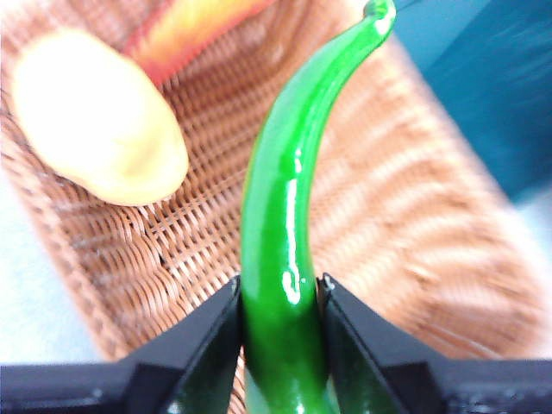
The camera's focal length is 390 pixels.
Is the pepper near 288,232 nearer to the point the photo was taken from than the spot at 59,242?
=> yes
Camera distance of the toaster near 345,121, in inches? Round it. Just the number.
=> not in this picture
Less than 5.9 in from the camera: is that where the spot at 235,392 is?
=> yes
